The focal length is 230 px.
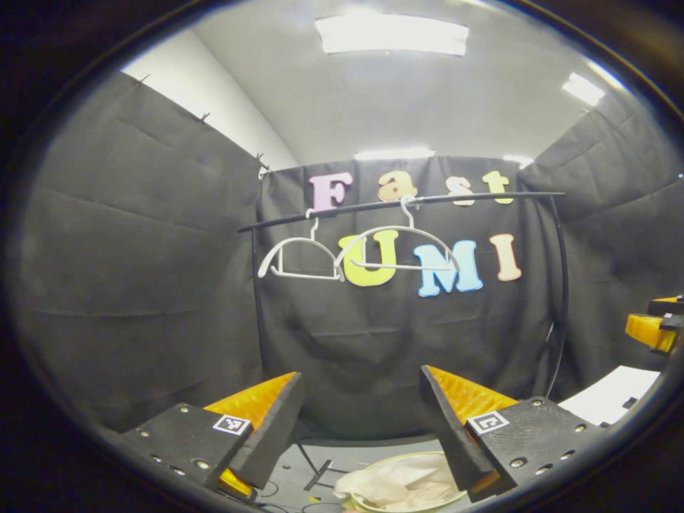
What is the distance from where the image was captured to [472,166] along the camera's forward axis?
1.080 m

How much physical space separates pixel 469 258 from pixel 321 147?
220.2 cm

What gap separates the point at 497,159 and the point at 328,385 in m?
1.776

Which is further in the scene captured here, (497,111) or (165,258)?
(497,111)

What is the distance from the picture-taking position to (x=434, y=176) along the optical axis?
3.743ft

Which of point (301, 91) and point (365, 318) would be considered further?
point (301, 91)

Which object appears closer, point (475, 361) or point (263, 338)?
point (475, 361)

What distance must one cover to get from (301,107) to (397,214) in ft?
5.386

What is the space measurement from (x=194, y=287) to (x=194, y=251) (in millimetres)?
170

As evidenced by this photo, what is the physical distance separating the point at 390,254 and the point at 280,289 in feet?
1.972

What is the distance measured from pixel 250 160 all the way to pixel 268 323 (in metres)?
1.135

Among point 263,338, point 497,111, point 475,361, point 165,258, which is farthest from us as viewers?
point 497,111

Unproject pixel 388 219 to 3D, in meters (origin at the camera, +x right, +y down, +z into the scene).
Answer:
(0.242, -0.223, 1.157)

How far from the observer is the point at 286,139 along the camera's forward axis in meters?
2.200

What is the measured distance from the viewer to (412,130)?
2.006 meters

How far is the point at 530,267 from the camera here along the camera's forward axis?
87.7 centimetres

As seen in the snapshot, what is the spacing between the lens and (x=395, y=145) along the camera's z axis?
7.524ft

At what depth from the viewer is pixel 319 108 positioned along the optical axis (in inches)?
68.97

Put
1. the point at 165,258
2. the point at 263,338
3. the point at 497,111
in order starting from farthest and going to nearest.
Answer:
the point at 497,111, the point at 263,338, the point at 165,258

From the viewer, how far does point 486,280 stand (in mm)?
950

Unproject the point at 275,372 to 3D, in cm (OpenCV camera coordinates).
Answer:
(-38.3, 72.6, 107.9)

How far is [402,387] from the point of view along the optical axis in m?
0.965

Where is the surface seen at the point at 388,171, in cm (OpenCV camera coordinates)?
(26.3, -56.3, 121.6)
